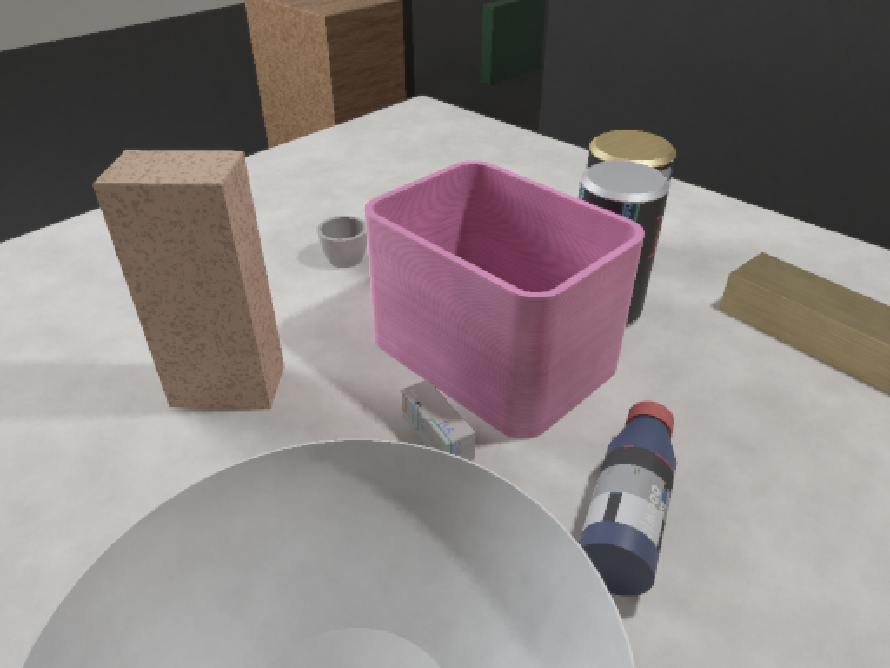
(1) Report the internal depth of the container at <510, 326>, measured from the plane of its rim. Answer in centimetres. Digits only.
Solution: 11.3
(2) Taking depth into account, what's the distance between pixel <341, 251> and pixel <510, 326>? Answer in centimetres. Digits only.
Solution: 25.5
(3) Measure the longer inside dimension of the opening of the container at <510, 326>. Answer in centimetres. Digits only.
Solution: 15.8
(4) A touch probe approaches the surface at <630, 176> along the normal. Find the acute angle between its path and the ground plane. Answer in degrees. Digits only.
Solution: 90
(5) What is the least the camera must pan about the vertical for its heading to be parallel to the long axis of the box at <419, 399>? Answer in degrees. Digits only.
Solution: 31
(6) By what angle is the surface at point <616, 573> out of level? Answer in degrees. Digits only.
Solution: 90
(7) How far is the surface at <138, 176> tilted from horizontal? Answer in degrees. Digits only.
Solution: 2
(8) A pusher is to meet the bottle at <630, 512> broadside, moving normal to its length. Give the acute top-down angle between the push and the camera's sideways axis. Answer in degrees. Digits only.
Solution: 23
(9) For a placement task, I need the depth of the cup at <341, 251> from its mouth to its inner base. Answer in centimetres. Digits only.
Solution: 3.2
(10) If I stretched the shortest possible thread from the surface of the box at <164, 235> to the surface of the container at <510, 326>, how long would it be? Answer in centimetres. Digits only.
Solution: 7.4
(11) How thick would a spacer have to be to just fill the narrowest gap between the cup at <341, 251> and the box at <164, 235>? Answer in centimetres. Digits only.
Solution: 13.6
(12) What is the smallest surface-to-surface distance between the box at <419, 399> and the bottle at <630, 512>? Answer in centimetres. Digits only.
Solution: 8.1
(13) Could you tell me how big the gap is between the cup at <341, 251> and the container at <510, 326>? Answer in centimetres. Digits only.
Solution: 8.3
